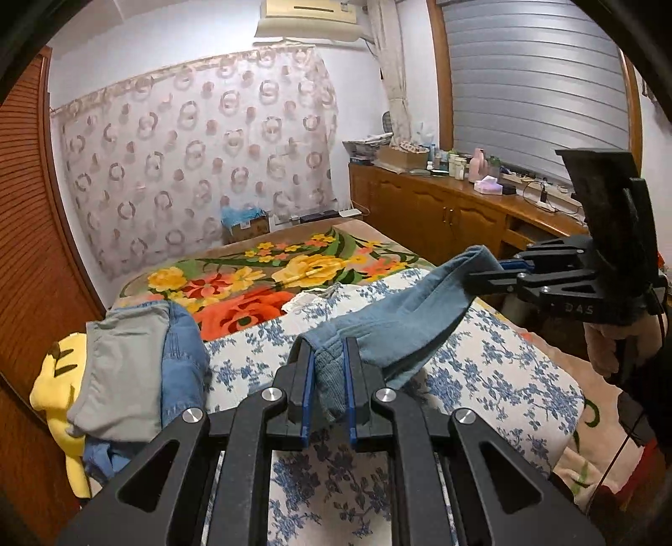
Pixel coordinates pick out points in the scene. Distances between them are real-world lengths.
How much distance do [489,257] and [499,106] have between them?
5.900ft

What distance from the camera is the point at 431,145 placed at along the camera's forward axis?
1678 millimetres

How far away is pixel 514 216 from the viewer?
41.25 inches

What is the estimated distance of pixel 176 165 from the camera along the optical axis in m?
1.50

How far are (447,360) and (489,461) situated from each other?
0.33 m

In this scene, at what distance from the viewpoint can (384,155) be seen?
70.24 inches

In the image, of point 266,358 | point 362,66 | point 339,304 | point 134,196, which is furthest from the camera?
point 362,66

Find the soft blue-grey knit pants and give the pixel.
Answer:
(399,319)

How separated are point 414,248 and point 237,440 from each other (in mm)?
1875

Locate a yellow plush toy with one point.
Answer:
(54, 369)

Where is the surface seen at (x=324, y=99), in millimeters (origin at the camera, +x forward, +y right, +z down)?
(1717, -35, -1488)

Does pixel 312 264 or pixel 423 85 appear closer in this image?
pixel 312 264

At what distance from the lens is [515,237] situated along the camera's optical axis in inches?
41.33

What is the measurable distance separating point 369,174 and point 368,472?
6.760ft

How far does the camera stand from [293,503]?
19.5 centimetres

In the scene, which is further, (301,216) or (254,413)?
(301,216)

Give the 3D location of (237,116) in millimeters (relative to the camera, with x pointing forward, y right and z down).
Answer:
(1536, -672, -1222)

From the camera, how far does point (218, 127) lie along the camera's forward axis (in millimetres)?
1512

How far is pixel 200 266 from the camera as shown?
1171mm
